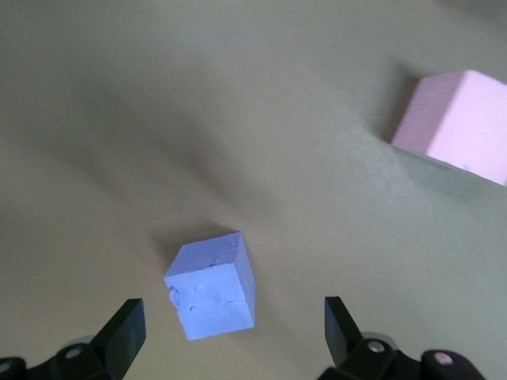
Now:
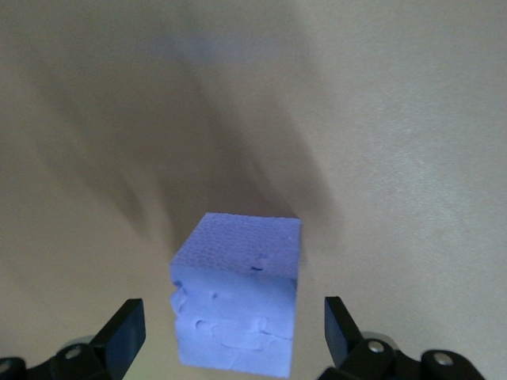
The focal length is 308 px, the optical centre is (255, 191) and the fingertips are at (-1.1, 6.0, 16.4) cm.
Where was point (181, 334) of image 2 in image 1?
[183, 319]
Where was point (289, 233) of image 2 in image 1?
[232, 241]
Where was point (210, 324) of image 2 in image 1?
[197, 307]
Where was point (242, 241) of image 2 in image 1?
[205, 254]
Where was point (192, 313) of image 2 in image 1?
[185, 304]
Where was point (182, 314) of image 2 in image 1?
[180, 306]
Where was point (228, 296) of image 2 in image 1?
[202, 286]
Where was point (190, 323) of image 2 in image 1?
[186, 310]
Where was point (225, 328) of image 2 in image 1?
[207, 307]
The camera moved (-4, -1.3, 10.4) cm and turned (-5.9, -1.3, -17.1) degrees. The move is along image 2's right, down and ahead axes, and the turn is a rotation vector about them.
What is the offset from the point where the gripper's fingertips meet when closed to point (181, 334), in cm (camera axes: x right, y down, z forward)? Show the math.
Same point in image 1: (183, 319)
Lens distortion: small
Without the rotation = (183, 319) rotated by (5.9, 1.3, 17.1) degrees = (164, 259)
Shift in y = 259 − 334 = -75 px
Pixels from centre = 259 − 191 = 68 px
Depth = (focal length × move down − pixels from centre × move ahead) / shift = (308 × (-1.3) − 68 × 10.4) / (-75) = (-400.4 − 707.2) / (-75) = -1107.6 / (-75) = 14.8 cm
Right of the camera = (x − centre x) × depth / focal length = (181 − 255) × 14.8 / 308 = -3.6 cm
Down from the camera = (y − centre y) × depth / focal length = (334 − 191) × 14.8 / 308 = 6.9 cm
From the fingertips = (right, down, depth) − fingertips = (-3.6, 6.9, 14.8) − (-1.1, 6.0, 16.4) = (-2.5, 0.9, -1.6) cm
Between the fingers? maybe
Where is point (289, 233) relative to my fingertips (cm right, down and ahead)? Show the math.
Same point in image 1: (232, 241)
Lens distortion: small
Without the rotation = (232, 241) rotated by (5.9, 1.3, 17.1) degrees = (230, 201)
Shift in x = 230 − 289 = -59 px
Pixels from centre = 230 − 255 = -25 px
Depth = (focal length × move right − pixels from centre × move ahead) / shift = (308 × (-4) − (-25) × 10.4) / (-59) = (-1232 − (-260)) / (-59) = -972 / (-59) = 16.5 cm
Right of the camera = (x − centre x) × depth / focal length = (289 − 255) × 16.5 / 308 = 1.8 cm
Down from the camera = (y − centre y) × depth / focal length = (233 − 191) × 16.5 / 308 = 2.2 cm
From the fingertips = (right, down, depth) − fingertips = (1.8, 2.2, 16.5) − (-1.1, 6.0, 16.4) = (2.9, -3.8, 0.1) cm
Between the fingers? no
